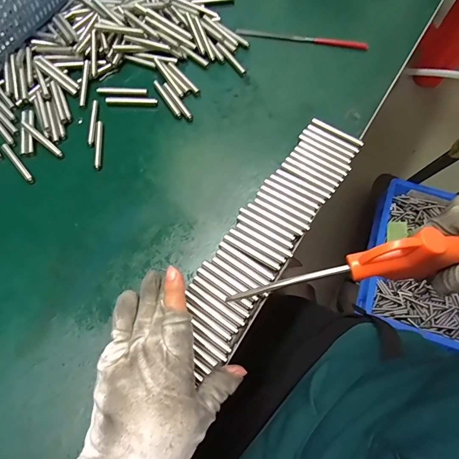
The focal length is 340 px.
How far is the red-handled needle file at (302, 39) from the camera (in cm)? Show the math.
Edges: (236, 31), (368, 47)
Actual span: about 16.2 cm
Apparent span = sqrt((368 - 236)^2 + (47 - 31)^2) = 133 px
Depth = focal length * actual span / apparent span = 340 * 16.2 / 133 = 41.4 cm
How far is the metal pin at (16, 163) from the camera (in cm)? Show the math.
Edges: (2, 144), (32, 183)
Actual span: about 5.2 cm
Apparent span = sqrt((32 - 2)^2 + (183 - 144)^2) = 49 px
Depth = focal length * actual span / apparent span = 340 * 5.2 / 49 = 36.1 cm
